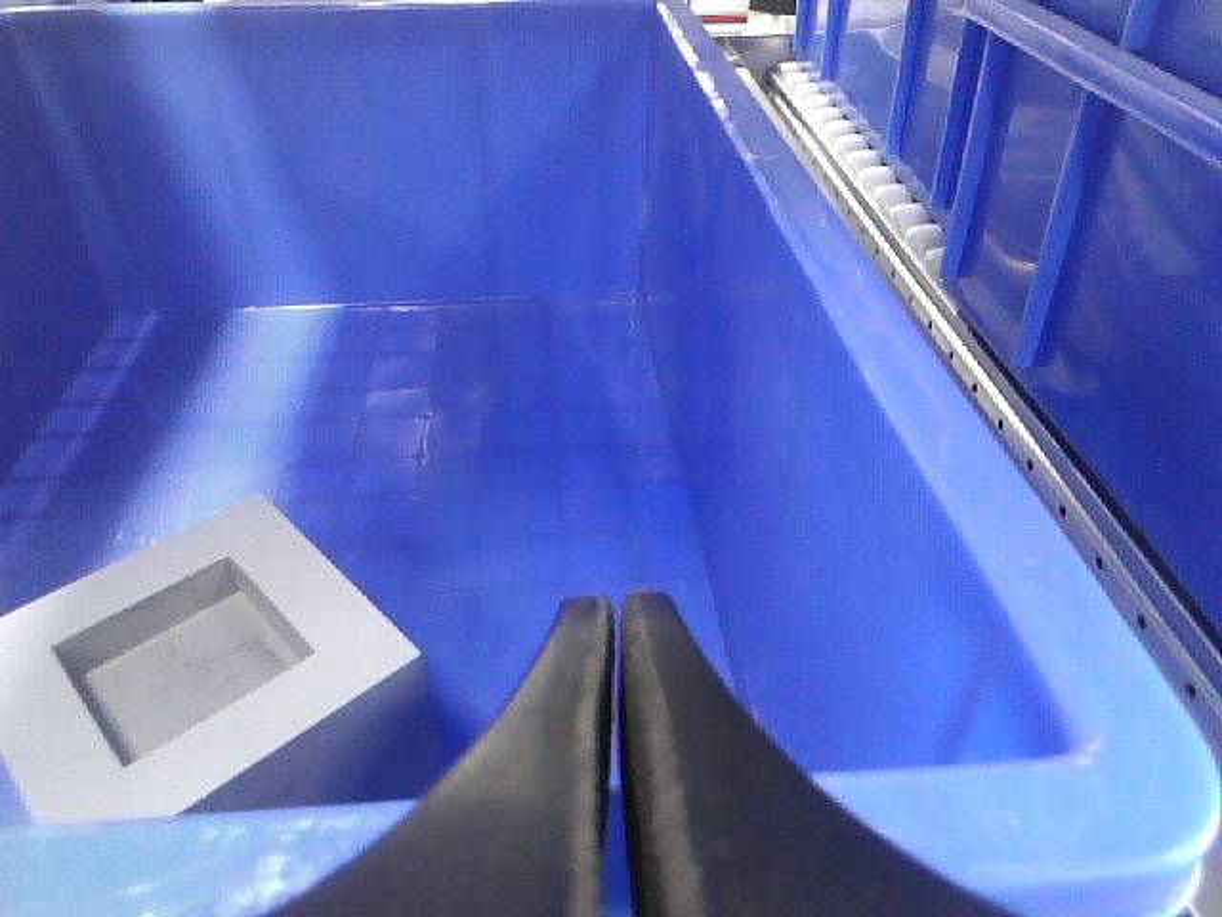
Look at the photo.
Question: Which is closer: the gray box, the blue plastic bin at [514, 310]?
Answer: The gray box

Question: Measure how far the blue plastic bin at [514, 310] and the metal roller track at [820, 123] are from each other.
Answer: 40.9 centimeters

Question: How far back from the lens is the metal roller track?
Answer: 82.9 centimeters

